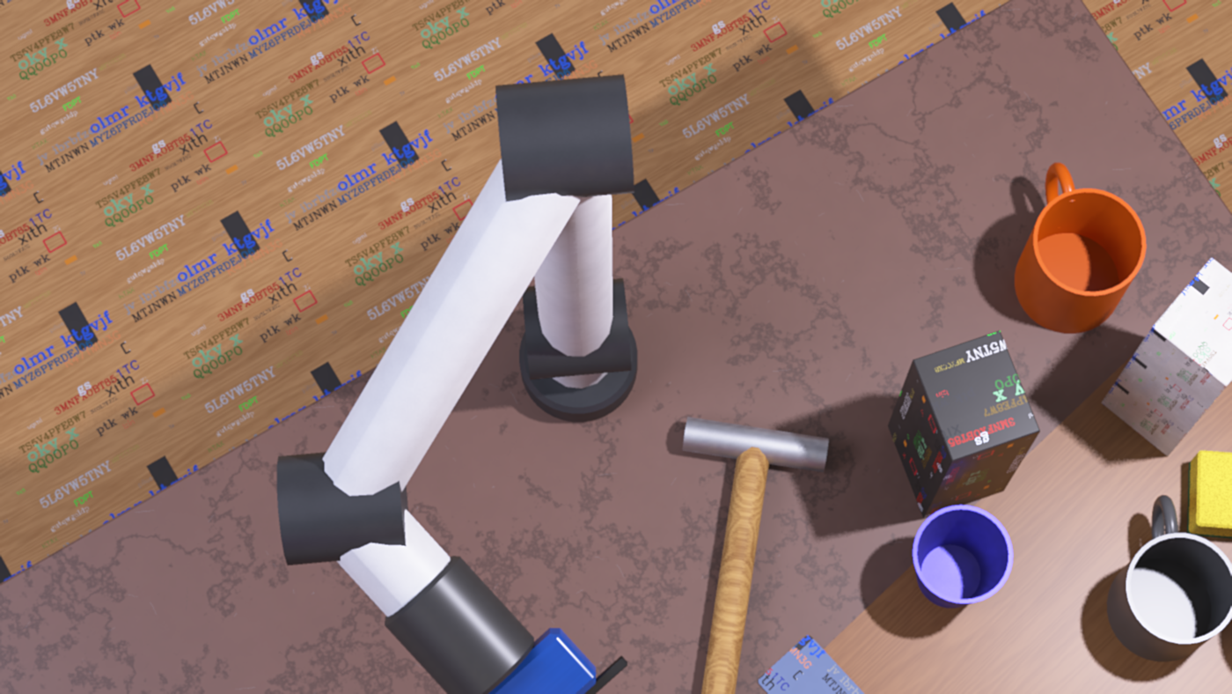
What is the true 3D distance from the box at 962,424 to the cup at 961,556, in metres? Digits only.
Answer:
0.20
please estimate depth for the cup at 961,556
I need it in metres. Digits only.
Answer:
2.09
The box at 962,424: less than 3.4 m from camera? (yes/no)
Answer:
Yes
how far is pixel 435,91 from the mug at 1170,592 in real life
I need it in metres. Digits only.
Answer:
1.18
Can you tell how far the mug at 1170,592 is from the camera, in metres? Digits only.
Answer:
2.08
